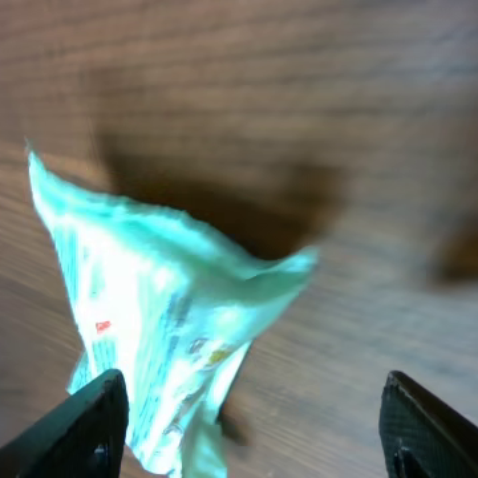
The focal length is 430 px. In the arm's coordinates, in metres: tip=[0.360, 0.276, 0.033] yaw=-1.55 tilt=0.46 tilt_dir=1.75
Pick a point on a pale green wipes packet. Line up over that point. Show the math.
Pale green wipes packet: at (174, 298)
Spot straight below the gripper: (311, 300)
Offset right in the image ≈ -0.027 m
Offset up in the image ≈ 0.012 m
Image right, in the arm's axes = (cos(yaw), sin(yaw)) = (cos(-1.55), sin(-1.55)) = (0.021, -1.000)
Image up, in the arm's axes = (-sin(yaw), cos(yaw)) = (1.000, 0.021)
Move = offset right × image right + offset up × image up = -0.027 × (0.021, -1.000) + 0.012 × (1.000, 0.021) = (0.011, 0.027) m
Target = tip + move = (0.360, 0.276) + (0.011, 0.027) = (0.371, 0.303) m
Length of the move = √(0.011² + 0.027²) = 0.029 m
Already lined up (within 0.02 m)? 0.029 ≥ 0.02, so no
